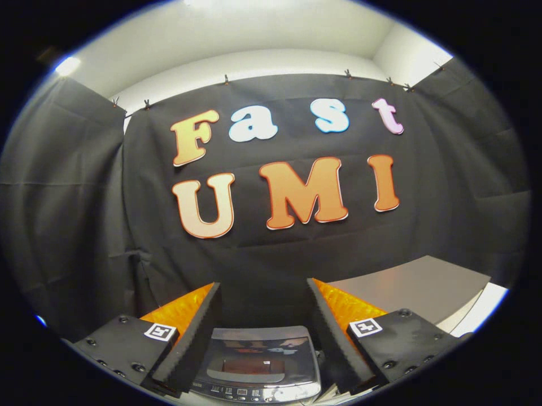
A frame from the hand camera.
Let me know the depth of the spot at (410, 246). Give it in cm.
About 75.1 cm
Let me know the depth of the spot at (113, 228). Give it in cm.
About 68.3 cm
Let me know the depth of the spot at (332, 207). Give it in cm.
About 79.0 cm
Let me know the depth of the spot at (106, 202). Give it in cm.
About 68.3 cm
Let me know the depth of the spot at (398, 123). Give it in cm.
About 84.3 cm
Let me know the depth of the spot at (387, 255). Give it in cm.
About 75.2 cm
